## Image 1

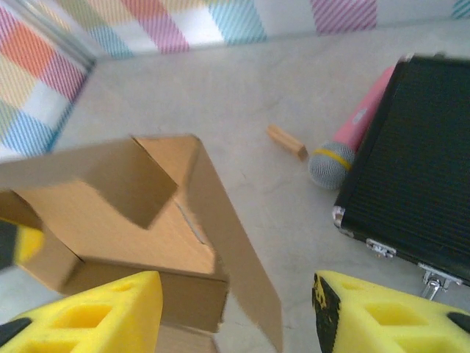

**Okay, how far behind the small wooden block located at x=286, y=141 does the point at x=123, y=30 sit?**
240 millimeters.

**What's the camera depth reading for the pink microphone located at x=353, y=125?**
338 millimeters.

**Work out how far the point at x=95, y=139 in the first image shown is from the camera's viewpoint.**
612 millimeters.

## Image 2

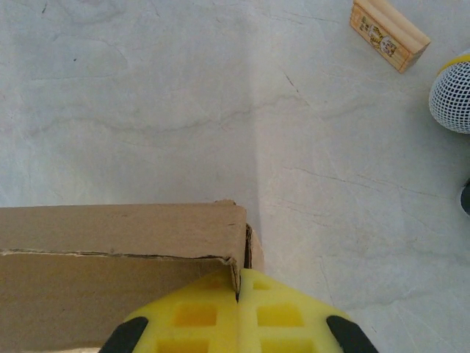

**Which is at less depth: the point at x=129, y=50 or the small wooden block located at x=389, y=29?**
The small wooden block located at x=389, y=29.

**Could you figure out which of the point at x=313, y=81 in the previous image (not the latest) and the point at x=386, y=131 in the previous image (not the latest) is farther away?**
The point at x=313, y=81 in the previous image (not the latest).

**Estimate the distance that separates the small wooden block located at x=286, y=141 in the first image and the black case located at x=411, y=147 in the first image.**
145 millimeters.

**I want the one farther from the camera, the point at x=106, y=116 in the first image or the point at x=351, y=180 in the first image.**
The point at x=106, y=116 in the first image.

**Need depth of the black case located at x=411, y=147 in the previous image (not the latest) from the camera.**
272 millimeters.

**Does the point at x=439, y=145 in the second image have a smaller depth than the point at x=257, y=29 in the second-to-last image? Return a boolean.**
True

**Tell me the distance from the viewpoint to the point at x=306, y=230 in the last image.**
222 millimeters.

